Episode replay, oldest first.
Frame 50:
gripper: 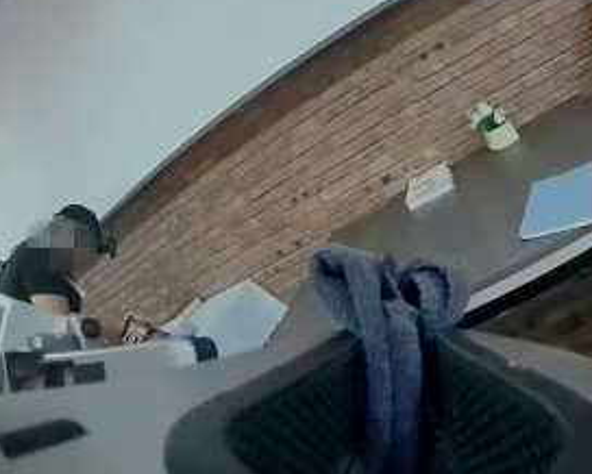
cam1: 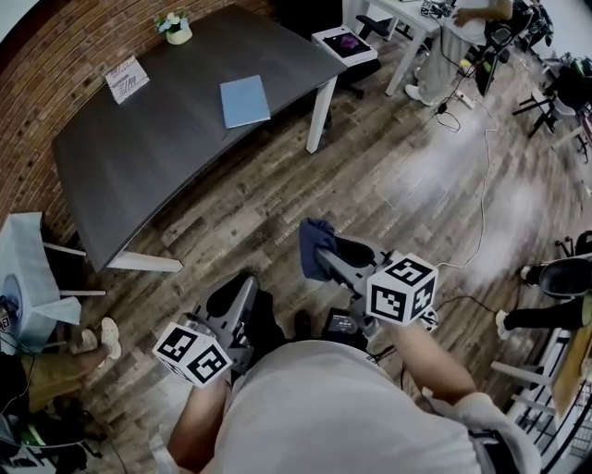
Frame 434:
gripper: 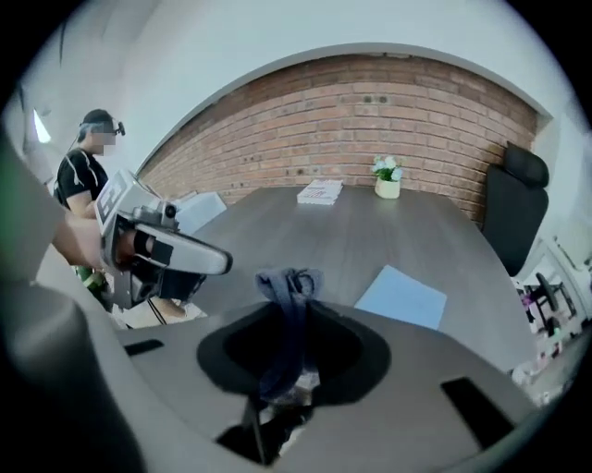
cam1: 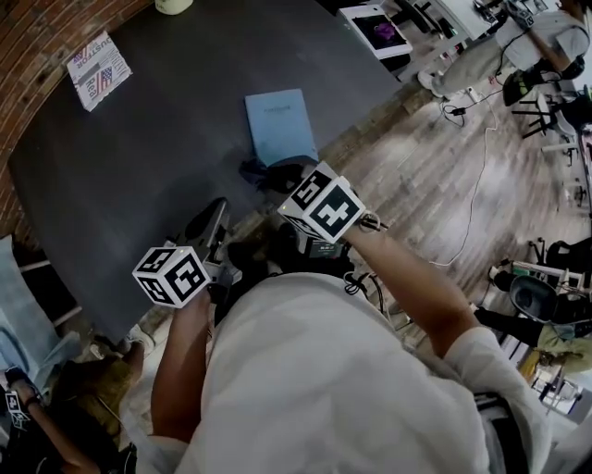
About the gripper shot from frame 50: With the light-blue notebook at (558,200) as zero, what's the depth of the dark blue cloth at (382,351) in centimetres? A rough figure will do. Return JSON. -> {"answer_cm": -39}
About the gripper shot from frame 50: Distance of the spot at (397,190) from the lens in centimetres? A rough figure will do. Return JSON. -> {"answer_cm": 129}
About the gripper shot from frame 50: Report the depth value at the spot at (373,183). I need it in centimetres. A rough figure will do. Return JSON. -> {"answer_cm": 131}
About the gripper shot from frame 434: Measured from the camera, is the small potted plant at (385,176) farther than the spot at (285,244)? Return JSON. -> {"answer": true}
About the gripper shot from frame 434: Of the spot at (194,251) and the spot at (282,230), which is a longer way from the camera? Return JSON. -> {"answer": "spot at (282,230)"}
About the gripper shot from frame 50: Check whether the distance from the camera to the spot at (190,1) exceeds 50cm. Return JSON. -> {"answer": true}
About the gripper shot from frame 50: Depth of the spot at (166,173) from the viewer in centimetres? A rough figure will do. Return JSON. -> {"answer_cm": 166}
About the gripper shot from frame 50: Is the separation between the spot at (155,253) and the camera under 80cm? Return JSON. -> {"answer": false}
